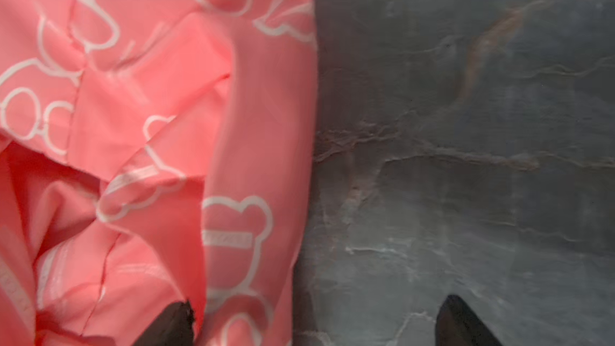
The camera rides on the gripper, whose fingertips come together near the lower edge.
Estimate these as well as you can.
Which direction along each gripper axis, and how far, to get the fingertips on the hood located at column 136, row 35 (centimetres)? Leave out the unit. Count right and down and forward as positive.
-6.2, -5.9, 6.4
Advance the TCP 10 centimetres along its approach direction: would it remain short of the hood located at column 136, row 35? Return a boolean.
False
